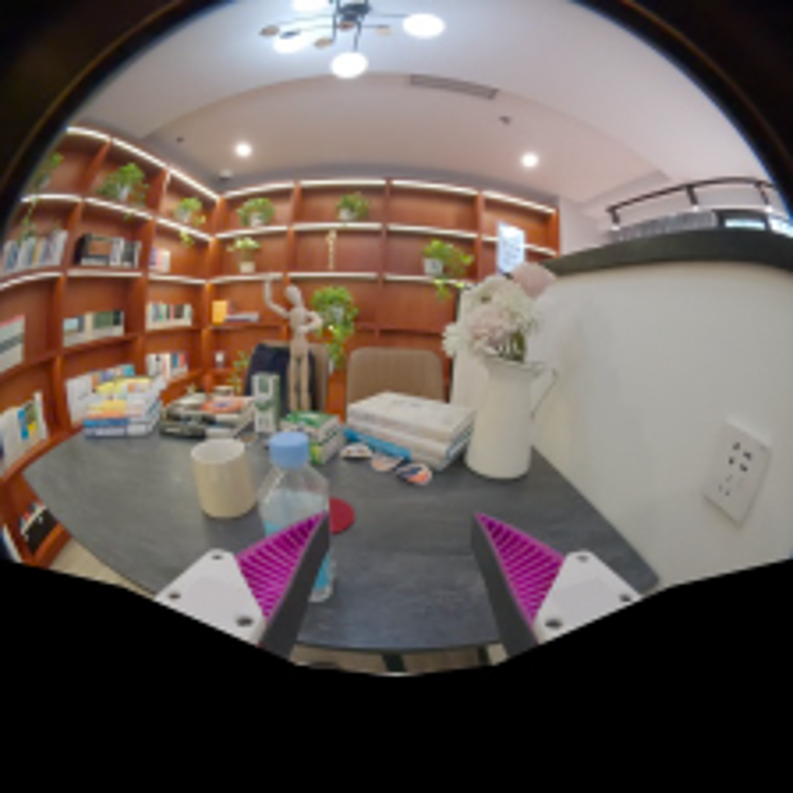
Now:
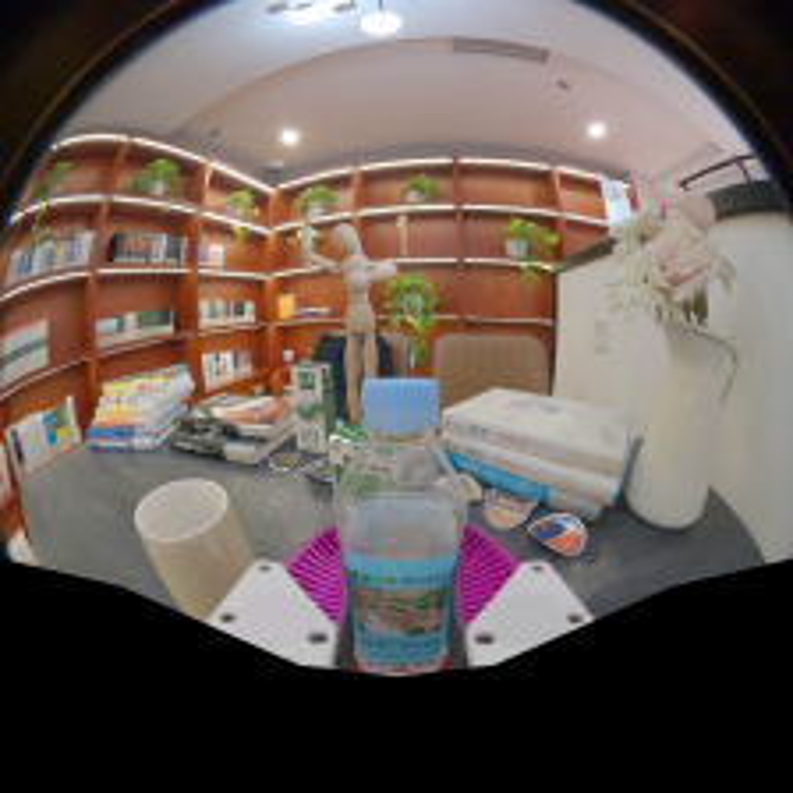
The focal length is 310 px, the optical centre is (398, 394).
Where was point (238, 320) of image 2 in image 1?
[177, 323]
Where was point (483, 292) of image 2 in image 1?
[399, 305]
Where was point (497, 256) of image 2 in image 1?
[415, 274]
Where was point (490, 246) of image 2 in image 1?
[410, 263]
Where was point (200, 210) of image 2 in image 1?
[155, 216]
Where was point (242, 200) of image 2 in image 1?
[191, 207]
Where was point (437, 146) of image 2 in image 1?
[373, 168]
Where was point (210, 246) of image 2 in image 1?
[159, 250]
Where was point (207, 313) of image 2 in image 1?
[151, 316]
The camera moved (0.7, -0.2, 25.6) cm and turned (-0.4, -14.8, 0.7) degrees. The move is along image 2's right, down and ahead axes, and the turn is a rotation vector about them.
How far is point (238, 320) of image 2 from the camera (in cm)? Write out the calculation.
In image 1: (177, 323)
Lens distortion: too large to triangulate
Estimated depth ≈ 217.3 cm
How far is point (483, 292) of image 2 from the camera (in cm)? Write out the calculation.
In image 1: (399, 305)
Lens distortion: small
Without the rotation = (399, 305) rotated by (0.4, 14.8, -0.7) degrees = (480, 299)
Shift in y = 299 − 292 = 7 px, too small to triangulate
Estimated depth ≈ 219.4 cm
